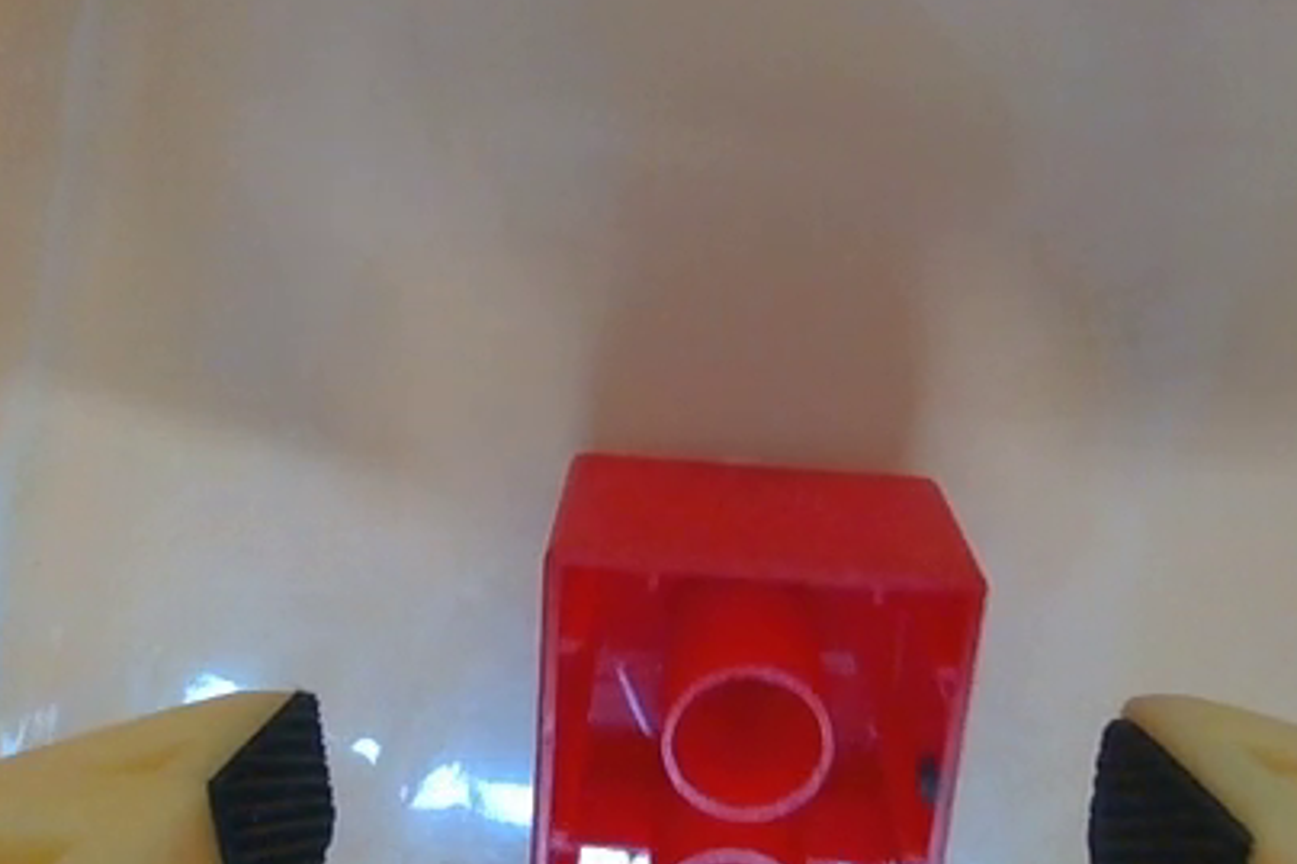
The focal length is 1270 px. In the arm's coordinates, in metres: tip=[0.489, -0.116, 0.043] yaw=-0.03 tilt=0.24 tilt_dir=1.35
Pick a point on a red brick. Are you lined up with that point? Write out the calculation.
Red brick: at (759, 766)
Going straight down, the gripper lands at: (709, 753)
Error right in the image ~ 0.004 m
Error up in the image ~ -0.002 m
Image right, in the arm's axes = (cos(yaw), sin(yaw)) = (cos(-0.03), sin(-0.03)) = (1.000, -0.030)
Image up, in the arm's axes = (-sin(yaw), cos(yaw)) = (0.030, 1.000)
Move = error right * image right + error up * image up = 0.004 * (1.000, -0.030) + (-0.002) * (0.030, 1.000) = (0.004, -0.002) m
Target = tip + move = (0.489, -0.116) + (0.004, -0.002) = (0.493, -0.118) m
Length of the move = sqrt(0.004**2 + (-0.002)**2) = 0.004 m
Lined up (within 0.02 m)? 0.004 < 0.02, so yes
